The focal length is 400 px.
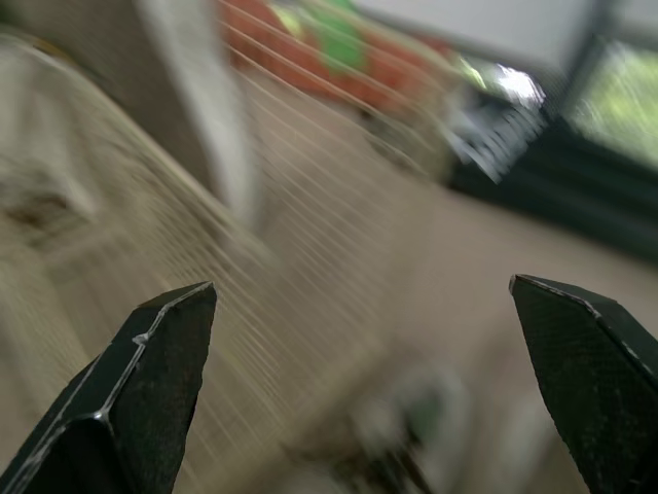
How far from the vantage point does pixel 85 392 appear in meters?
0.06

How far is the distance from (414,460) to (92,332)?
0.792ft

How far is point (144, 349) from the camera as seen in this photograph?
66mm

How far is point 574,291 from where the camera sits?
0.08 meters

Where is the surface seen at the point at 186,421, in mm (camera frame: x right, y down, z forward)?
(-29, 35, 82)

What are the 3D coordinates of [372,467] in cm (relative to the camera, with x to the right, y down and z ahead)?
(2.6, 13.2, 24.1)

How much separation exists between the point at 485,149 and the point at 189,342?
1.262 ft

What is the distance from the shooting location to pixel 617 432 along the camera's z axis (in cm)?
6.4

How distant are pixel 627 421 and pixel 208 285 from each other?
0.09m

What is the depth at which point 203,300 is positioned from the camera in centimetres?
9.5

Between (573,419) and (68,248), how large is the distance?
0.38 metres

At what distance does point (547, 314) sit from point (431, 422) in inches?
7.83

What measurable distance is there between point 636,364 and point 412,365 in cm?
23.2

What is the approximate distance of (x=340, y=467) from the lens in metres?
0.24

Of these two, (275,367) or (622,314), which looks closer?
(622,314)

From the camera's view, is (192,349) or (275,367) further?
(275,367)

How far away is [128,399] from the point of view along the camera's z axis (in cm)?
6.1

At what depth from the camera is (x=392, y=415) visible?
26.1 cm

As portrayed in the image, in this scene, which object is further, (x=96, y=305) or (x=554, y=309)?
(x=96, y=305)

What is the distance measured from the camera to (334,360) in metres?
0.28

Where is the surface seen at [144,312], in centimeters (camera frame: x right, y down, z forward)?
(-3.5, 1.2, 7.5)
